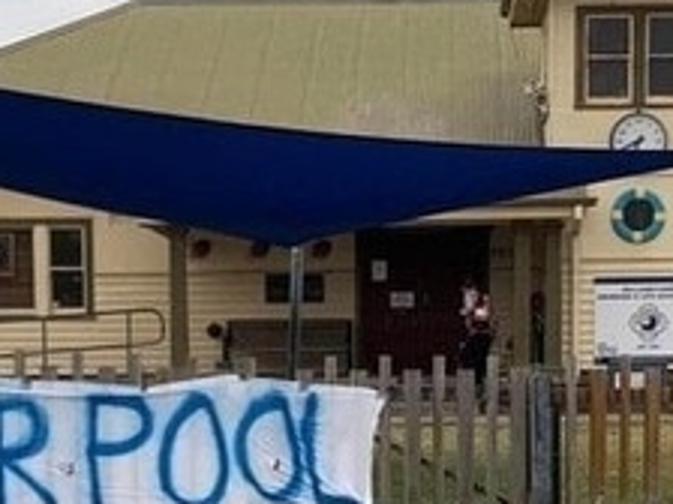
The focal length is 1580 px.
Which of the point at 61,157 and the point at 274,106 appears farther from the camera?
the point at 274,106

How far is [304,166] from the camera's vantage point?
1119cm

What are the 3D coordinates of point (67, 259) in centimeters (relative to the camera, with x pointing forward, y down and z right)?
(2303, 12, -385)

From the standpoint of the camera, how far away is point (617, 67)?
1989 cm

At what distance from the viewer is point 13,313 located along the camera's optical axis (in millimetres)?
22973

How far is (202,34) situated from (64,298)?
4.94 metres

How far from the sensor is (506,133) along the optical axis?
21.9m

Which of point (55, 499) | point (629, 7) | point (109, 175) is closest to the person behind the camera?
point (55, 499)

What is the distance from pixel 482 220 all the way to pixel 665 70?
3008 mm

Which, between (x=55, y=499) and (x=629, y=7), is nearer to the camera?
(x=55, y=499)

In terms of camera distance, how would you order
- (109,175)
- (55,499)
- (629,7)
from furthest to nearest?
(629,7), (109,175), (55,499)

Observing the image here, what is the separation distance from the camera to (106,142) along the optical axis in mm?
10933

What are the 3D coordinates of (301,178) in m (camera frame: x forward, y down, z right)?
(11.51, -0.53, -0.24)

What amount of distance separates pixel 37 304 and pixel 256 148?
1280cm

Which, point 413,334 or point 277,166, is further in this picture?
point 413,334

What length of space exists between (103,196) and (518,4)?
9368mm

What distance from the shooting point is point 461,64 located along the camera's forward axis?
24.1 m

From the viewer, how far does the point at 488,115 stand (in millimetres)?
22392

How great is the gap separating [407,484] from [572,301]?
11.1m

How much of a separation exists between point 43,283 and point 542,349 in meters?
7.18

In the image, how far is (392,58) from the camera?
24.3 meters

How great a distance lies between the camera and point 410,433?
10.0m

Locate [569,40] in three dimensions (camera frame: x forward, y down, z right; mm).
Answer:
(19868, -2649, 2921)
